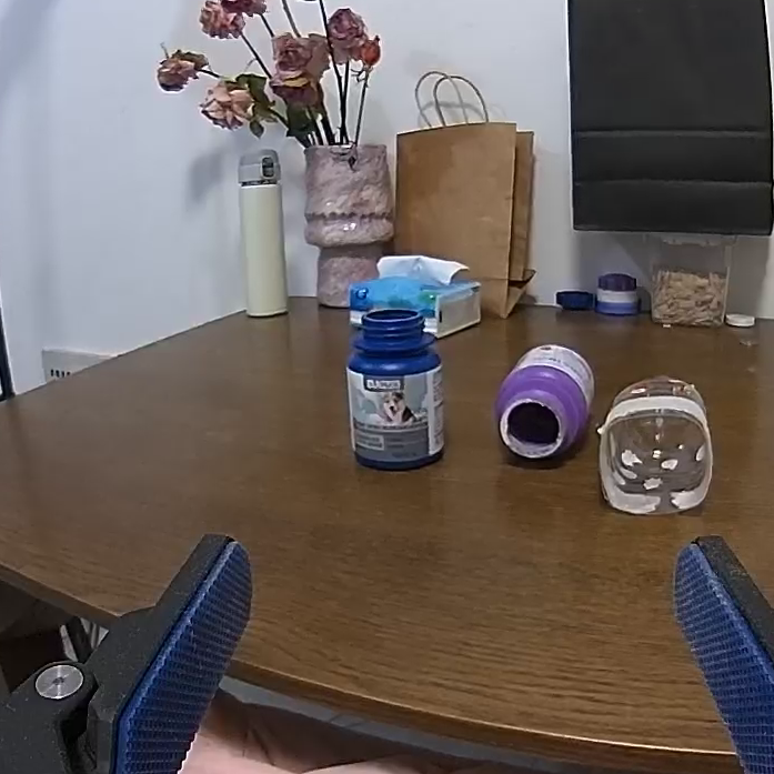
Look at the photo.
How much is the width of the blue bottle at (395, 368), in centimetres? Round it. About 6 centimetres
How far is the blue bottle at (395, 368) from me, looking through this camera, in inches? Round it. About 17 inches
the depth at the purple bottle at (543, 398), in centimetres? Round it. About 43 centimetres
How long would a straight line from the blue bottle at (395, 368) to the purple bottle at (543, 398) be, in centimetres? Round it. About 10 centimetres
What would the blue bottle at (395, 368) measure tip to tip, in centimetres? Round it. About 10 centimetres
